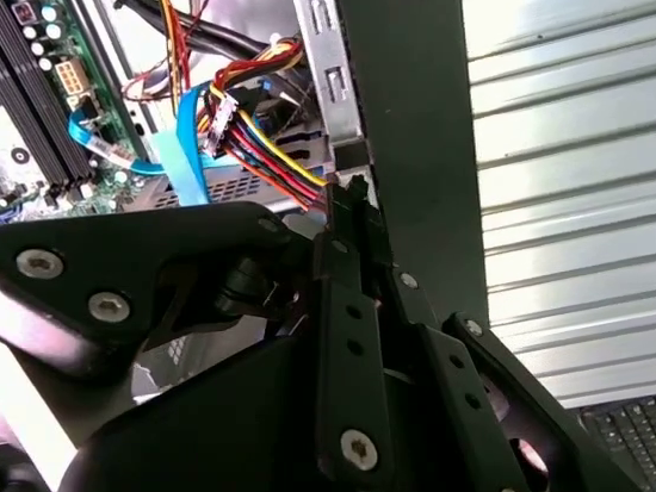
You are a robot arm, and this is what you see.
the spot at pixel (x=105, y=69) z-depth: 0.300 meters
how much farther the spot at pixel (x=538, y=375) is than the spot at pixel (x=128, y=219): 0.386 meters
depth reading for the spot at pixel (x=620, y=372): 0.474 meters
